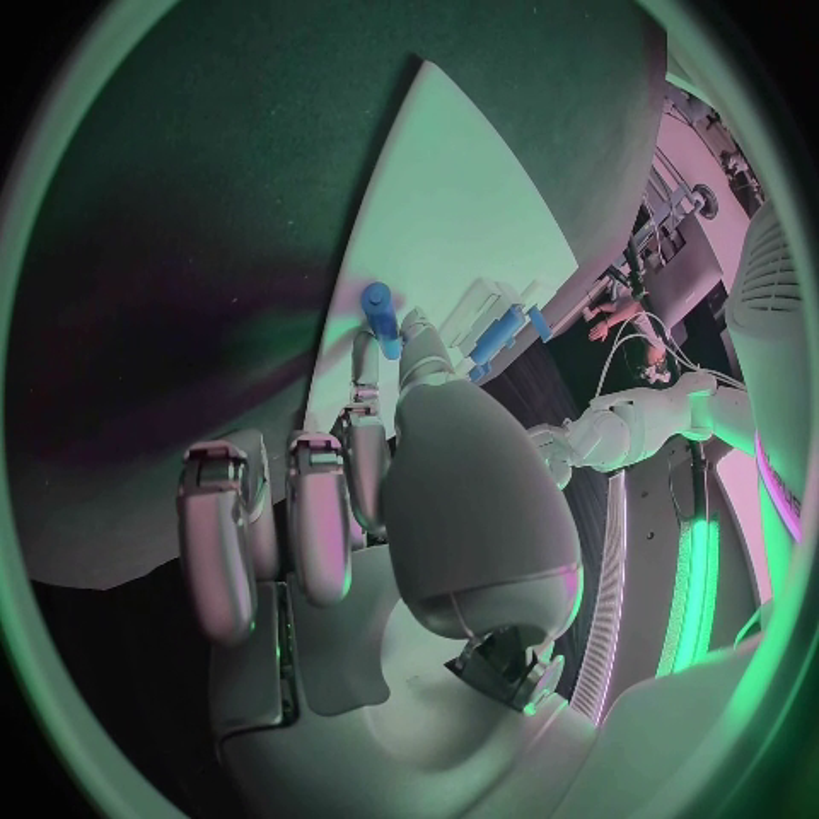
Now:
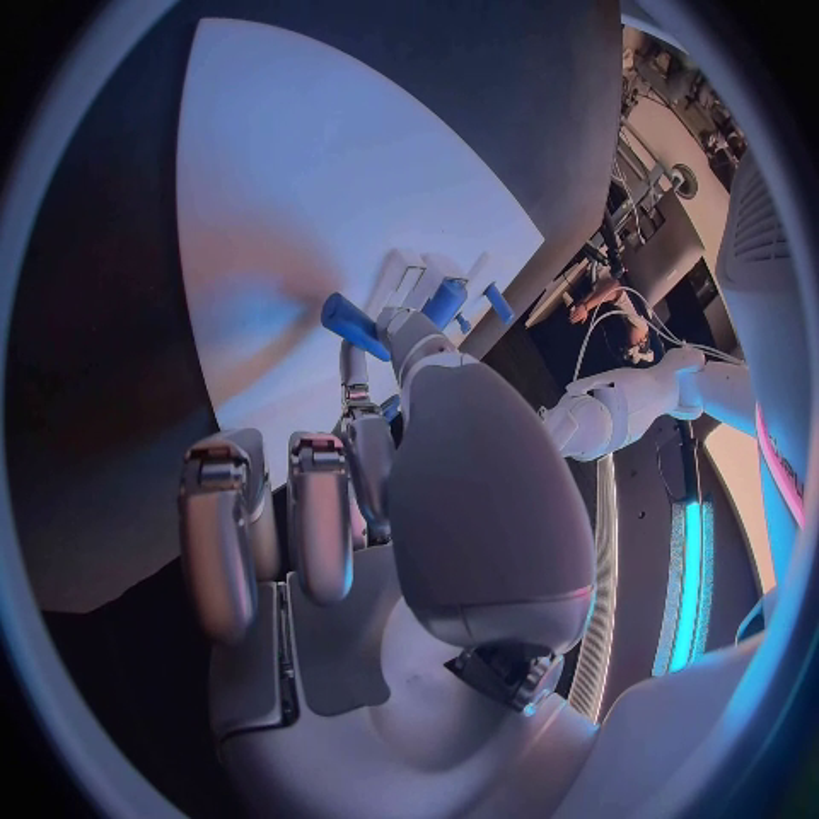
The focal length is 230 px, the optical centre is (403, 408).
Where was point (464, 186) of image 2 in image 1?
[535, 231]
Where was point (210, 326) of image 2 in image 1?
[339, 322]
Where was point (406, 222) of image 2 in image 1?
[493, 258]
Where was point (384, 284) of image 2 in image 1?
[466, 304]
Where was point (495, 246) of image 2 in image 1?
[543, 275]
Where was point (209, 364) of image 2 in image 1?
[323, 355]
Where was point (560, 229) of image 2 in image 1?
[593, 257]
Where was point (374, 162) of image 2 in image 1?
[488, 213]
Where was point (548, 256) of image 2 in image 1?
[578, 279]
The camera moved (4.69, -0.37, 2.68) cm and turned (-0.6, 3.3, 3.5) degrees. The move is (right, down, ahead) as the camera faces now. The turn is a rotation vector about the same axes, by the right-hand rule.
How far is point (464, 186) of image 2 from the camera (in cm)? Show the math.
In image 1: (535, 231)
Lens distortion: too large to triangulate
Depth ~ 11.5 cm
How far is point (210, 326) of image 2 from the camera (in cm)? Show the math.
In image 1: (339, 322)
Lens distortion: too large to triangulate
Depth ~ 8.0 cm
